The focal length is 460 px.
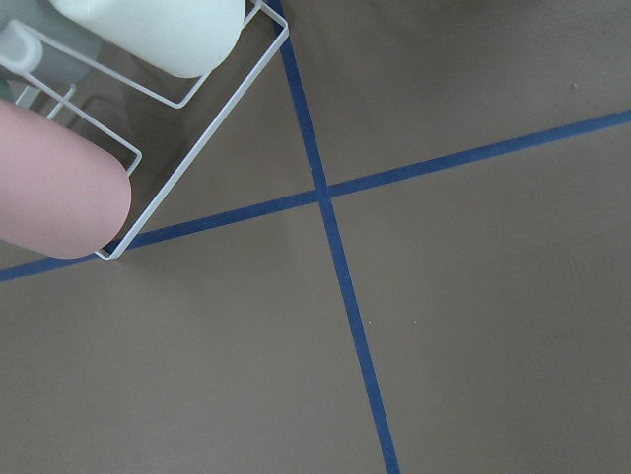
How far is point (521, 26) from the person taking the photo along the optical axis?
34.8cm

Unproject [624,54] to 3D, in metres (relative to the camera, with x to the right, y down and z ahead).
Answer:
(0.235, -0.141, 0.347)

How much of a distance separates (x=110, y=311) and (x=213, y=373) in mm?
94

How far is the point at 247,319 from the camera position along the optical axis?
14.11 inches

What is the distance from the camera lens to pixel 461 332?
35.5cm

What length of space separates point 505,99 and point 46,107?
353 millimetres

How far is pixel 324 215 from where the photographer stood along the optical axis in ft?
1.16

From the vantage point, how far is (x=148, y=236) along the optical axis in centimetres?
35.8

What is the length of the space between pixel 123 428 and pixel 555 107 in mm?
418

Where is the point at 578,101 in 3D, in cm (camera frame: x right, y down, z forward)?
(20.0, -10.6, 34.9)

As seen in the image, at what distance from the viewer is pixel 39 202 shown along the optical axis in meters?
0.24

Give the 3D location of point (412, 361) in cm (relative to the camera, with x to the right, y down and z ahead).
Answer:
(7.5, 9.5, 35.6)

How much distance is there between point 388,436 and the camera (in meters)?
0.36

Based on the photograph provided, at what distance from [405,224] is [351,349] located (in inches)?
4.14

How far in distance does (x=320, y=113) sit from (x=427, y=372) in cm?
21.7

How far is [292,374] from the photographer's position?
35.9 centimetres

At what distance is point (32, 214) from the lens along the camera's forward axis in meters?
0.24

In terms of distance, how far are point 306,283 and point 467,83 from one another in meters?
0.20
